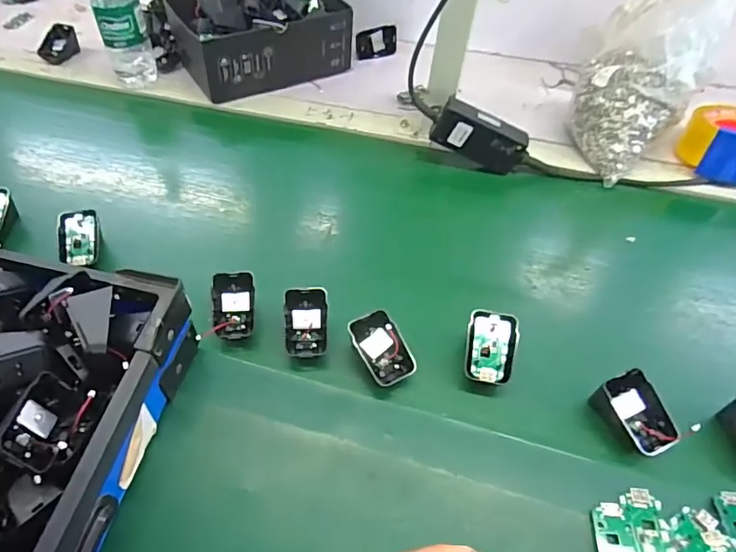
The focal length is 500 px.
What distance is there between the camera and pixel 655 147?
74.9cm

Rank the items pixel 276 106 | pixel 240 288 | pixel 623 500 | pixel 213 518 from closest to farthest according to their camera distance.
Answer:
pixel 213 518 → pixel 623 500 → pixel 240 288 → pixel 276 106

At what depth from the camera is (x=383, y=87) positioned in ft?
2.968

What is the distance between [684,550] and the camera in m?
0.400

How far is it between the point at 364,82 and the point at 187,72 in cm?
29.7

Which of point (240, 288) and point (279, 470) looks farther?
point (240, 288)

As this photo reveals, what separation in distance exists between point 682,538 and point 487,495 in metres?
0.146

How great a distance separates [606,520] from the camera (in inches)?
16.07

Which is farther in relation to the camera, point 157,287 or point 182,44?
point 182,44

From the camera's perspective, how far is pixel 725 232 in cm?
78.5

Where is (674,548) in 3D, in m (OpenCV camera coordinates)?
(0.233, 0.211, 0.401)

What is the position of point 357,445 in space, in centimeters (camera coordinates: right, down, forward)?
(-1.1, 14.8, 42.7)

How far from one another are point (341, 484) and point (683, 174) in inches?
24.03

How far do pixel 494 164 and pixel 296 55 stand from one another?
0.341 meters

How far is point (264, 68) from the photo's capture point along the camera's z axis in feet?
2.529

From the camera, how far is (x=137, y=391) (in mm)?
370

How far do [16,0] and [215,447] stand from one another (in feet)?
3.475

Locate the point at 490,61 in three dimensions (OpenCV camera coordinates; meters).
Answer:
(0.190, -0.344, 0.890)

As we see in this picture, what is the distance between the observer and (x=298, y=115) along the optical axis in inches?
30.34

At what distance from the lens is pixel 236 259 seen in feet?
1.987

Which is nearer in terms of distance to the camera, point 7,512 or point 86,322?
point 7,512

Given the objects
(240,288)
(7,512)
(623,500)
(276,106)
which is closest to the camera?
(7,512)

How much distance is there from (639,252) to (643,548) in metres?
0.495
